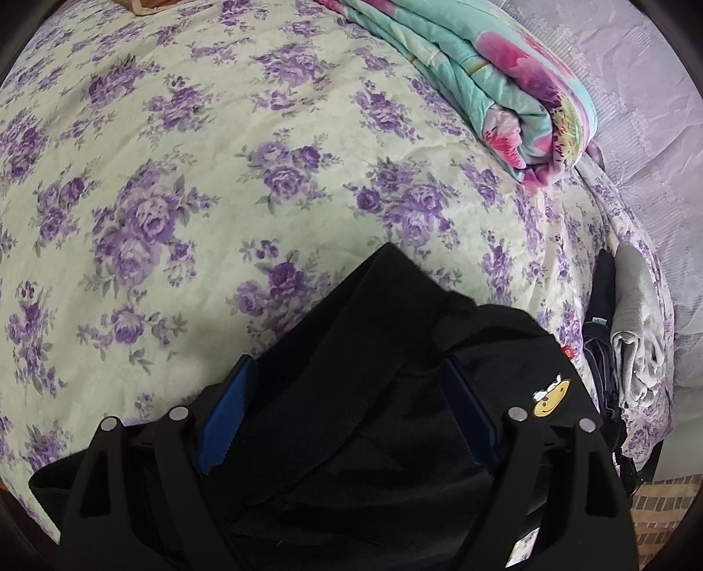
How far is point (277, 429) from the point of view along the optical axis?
0.109 m

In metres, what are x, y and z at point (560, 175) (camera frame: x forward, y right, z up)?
(0.193, 0.216, 0.115)

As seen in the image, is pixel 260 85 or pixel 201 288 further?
pixel 260 85

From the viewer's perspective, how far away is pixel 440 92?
0.720 feet

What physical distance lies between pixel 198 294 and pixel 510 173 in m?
0.287

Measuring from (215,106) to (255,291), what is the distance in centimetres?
12.5

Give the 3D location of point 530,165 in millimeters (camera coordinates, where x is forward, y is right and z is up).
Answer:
(216, 192, 130)

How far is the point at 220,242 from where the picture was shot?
0.397ft

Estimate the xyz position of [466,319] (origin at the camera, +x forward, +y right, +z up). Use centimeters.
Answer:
(14.0, 6.6, -1.7)

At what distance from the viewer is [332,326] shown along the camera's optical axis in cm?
12.6

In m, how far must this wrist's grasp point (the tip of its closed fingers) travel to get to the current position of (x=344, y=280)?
0.039

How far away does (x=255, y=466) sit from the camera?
0.333ft

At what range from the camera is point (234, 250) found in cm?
12.3

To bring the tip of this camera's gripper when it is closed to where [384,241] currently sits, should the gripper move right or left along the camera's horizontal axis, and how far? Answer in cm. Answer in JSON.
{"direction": "right", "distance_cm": 2.1}

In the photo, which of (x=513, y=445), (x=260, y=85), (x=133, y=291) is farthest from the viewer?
(x=260, y=85)

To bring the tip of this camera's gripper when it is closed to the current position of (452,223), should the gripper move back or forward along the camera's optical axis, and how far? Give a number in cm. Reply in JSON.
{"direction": "forward", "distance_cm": 4.0}

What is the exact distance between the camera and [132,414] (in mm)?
87

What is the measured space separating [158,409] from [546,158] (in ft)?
1.178

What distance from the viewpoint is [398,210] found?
15.6 centimetres

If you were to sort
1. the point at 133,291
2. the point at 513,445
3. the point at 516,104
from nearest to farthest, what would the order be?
the point at 513,445
the point at 133,291
the point at 516,104

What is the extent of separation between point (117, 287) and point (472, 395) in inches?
6.36

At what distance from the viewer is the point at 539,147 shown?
186 mm

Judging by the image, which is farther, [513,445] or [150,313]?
[150,313]

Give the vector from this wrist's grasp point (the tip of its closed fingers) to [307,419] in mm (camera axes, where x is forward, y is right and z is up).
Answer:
(-17, -18, -25)

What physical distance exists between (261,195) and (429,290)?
103mm

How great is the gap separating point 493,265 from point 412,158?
3.93 inches

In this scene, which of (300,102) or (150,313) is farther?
(300,102)
